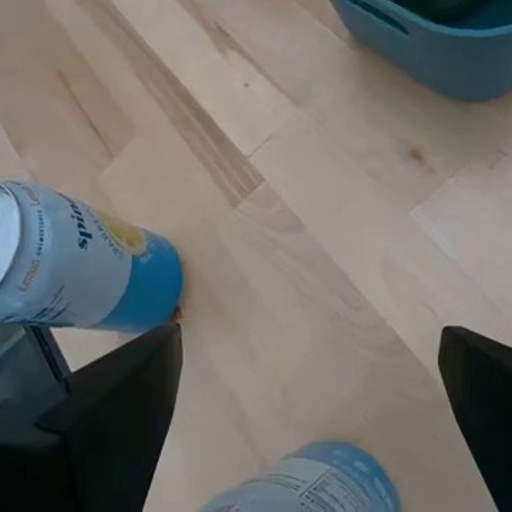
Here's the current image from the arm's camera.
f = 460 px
1. Is the blue-and-white can located at <40, 278> positioned to the left or right of the gripper in this frame?
left
2. What's the approach distance from the fingertips to the blue-and-white can located at <40, 278>, in centimeters?
about 8.2 centimetres
